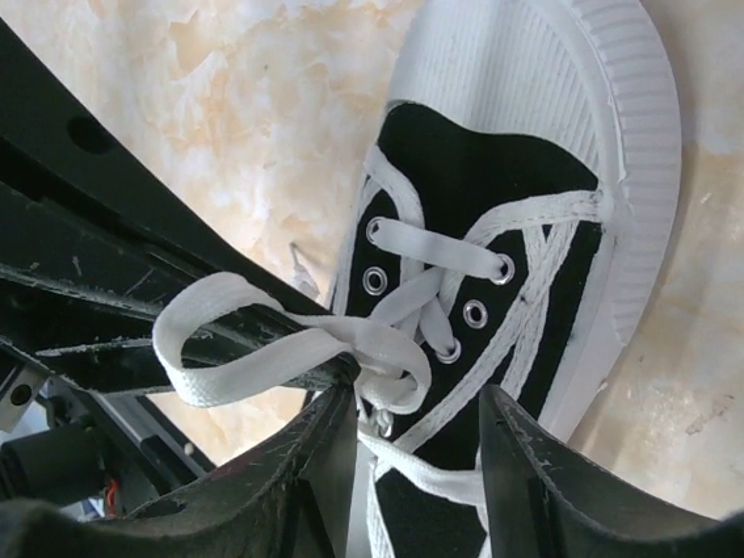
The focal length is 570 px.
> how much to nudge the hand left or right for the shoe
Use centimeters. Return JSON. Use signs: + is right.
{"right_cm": 2.5}
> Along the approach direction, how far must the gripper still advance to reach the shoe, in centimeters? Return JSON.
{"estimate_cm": 3.6}
